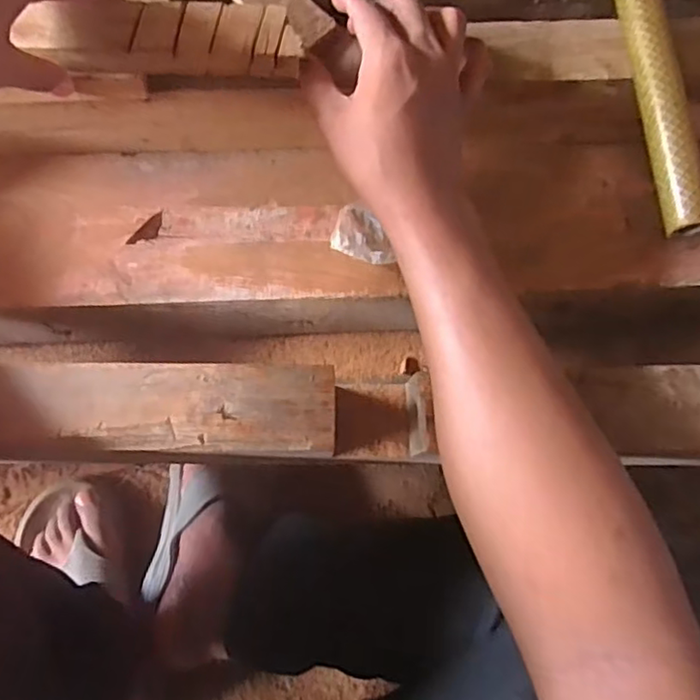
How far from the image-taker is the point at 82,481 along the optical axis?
0.726 meters

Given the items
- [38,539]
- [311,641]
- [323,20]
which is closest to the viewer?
[323,20]

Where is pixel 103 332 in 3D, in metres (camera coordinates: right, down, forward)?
(-0.183, -0.014, 0.467)

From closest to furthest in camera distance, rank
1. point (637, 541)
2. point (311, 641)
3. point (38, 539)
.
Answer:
point (637, 541) → point (311, 641) → point (38, 539)

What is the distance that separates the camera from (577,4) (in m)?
0.468

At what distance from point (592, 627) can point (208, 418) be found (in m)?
0.221

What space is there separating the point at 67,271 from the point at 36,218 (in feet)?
0.203

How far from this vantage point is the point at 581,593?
30.0 centimetres

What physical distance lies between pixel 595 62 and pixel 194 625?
58.8 centimetres

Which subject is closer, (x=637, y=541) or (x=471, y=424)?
(x=637, y=541)

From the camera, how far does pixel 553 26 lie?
1.440 ft

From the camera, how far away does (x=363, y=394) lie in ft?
1.492

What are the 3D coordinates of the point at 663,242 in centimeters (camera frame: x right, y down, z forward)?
(22.5, -7.8, 46.6)

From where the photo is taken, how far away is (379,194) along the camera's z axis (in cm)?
36.6

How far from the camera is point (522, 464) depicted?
32.2 cm

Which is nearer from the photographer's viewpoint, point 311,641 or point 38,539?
point 311,641

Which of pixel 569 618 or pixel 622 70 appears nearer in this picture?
pixel 569 618

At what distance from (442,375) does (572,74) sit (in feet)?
0.794

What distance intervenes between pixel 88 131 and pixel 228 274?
0.158 meters

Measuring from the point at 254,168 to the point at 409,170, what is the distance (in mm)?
173

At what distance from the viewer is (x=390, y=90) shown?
35.7 centimetres

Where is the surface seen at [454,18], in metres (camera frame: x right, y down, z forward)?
(0.066, -0.210, 0.392)

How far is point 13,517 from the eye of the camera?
733mm
